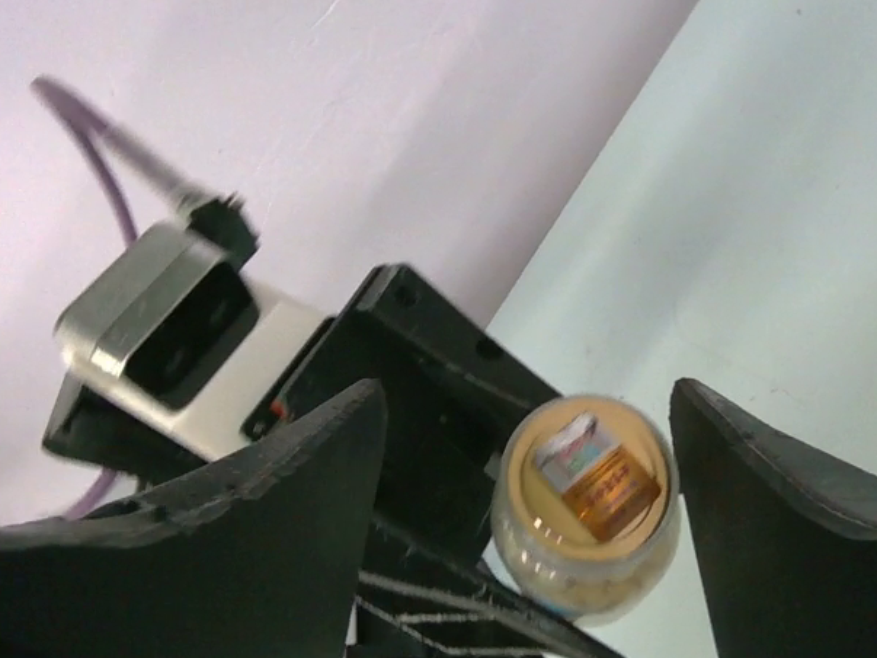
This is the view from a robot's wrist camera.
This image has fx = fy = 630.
Operator: How far do the fingertips need to slide left or right to match up with the pale beige bottle at (586, 575)? In meters, please.
Robot: The horizontal offset in the image from the tool tip to the pale beige bottle at (586, 575) is 0.013 m to the right.
